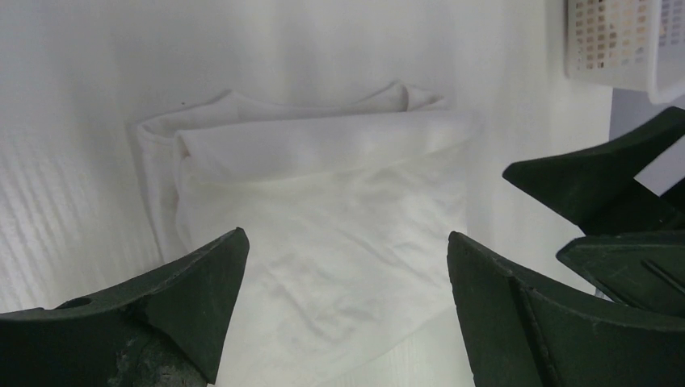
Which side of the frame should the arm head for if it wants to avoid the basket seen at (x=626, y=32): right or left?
left
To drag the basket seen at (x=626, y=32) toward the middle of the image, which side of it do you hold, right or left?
left
